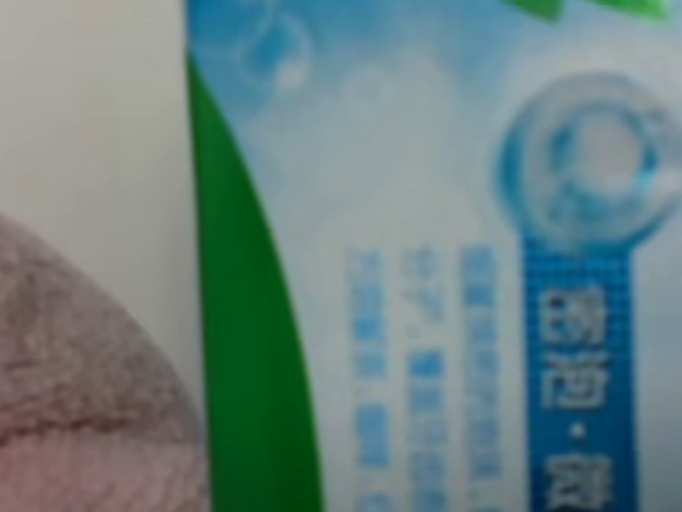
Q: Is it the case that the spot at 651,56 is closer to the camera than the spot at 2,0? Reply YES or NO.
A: YES.
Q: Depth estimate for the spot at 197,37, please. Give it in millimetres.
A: 82
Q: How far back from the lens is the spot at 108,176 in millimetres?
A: 161
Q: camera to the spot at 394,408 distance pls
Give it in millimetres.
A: 80
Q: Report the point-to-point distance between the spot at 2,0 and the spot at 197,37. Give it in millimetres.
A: 93
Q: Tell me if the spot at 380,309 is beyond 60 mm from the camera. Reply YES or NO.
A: YES.
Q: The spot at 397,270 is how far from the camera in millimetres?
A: 80
